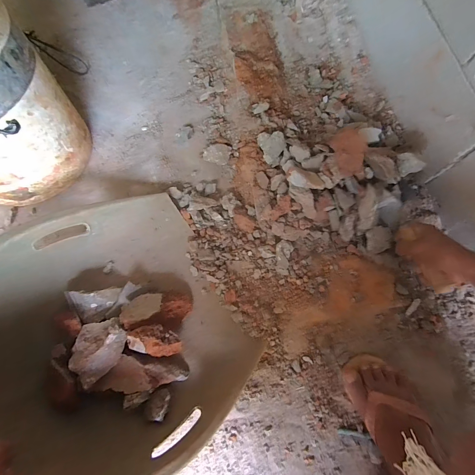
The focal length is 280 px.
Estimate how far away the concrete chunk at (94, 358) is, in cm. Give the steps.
Edge pixels: (70, 371), (120, 326)
True span: about 10.8 cm
Span in pixels = sqrt((120 - 70)^2 + (371 - 326)^2) = 67 px
Depth = focal length * true span / span in pixels = 280 * 10.8 / 67 = 45.1 cm
